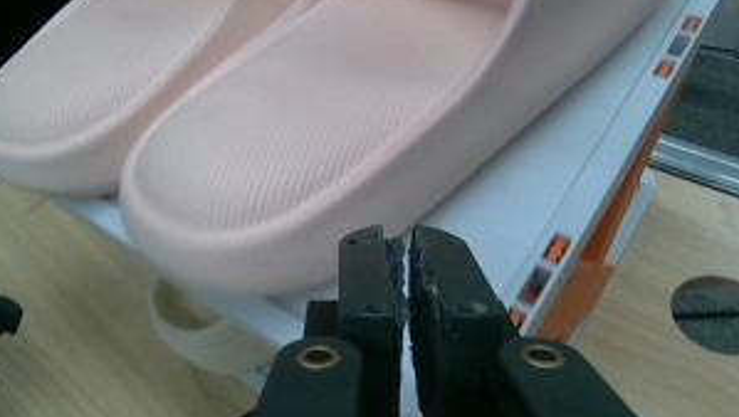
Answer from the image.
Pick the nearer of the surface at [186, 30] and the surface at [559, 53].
surface at [559, 53]
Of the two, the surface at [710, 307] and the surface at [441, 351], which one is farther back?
surface at [710, 307]
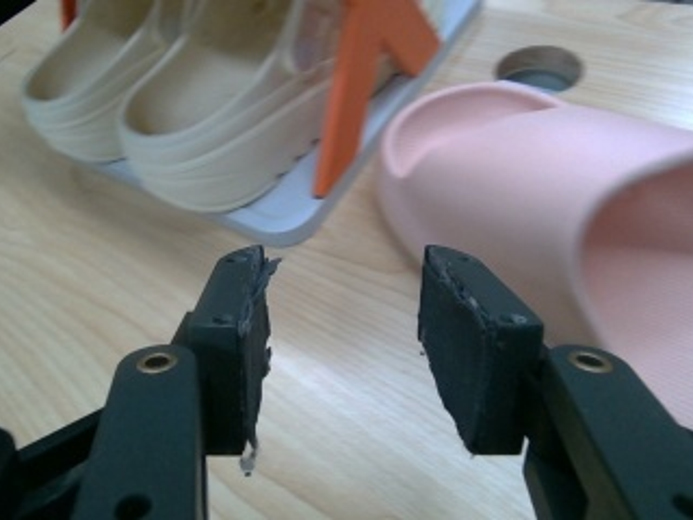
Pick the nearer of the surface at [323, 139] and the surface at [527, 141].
surface at [527, 141]
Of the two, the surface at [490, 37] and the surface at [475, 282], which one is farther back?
surface at [490, 37]
